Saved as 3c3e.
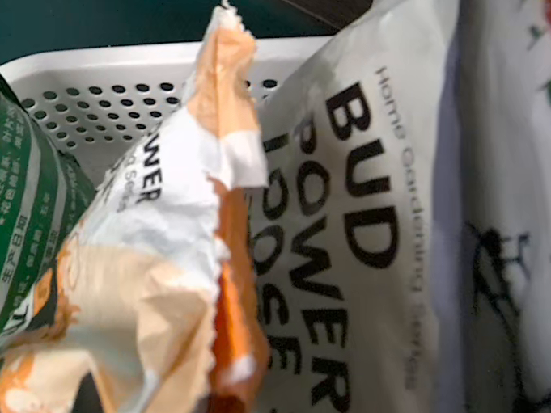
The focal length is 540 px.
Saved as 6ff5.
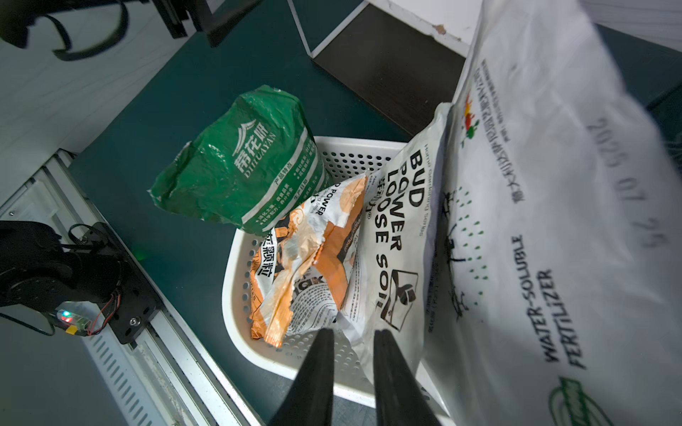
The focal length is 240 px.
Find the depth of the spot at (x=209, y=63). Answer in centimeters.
49.8 cm.
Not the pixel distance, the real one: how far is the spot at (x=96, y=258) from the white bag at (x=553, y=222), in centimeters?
50.2 cm.
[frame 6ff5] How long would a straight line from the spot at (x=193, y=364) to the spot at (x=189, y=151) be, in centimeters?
29.5 cm.
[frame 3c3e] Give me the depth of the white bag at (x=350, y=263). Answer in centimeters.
13.3 cm.
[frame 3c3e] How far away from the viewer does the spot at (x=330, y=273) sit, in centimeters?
13.8 cm.
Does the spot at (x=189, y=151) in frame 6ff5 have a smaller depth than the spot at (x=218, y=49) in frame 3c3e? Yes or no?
No.
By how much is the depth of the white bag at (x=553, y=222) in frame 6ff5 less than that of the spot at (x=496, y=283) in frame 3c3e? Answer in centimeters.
4.5 cm.
